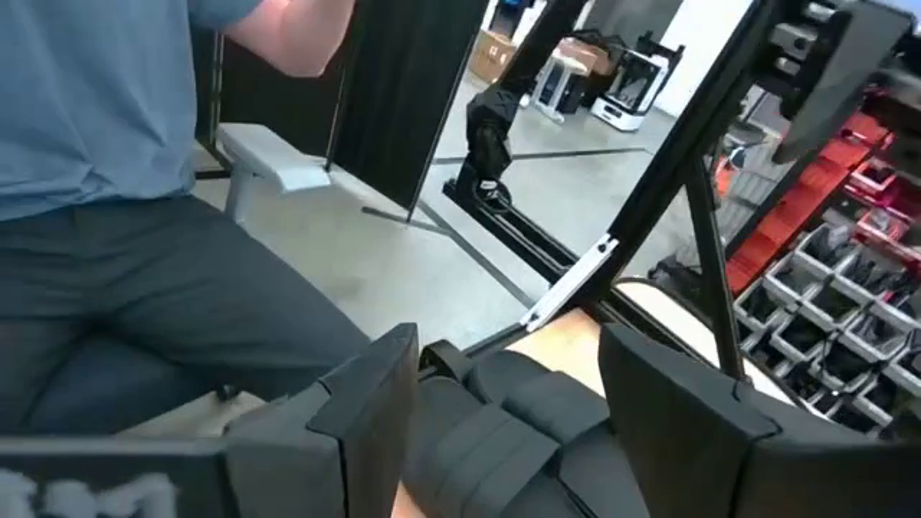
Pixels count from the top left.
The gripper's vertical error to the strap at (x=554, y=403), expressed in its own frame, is 19 cm down.
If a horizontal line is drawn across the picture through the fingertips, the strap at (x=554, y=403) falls below it.
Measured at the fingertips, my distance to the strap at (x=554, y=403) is 30 cm.
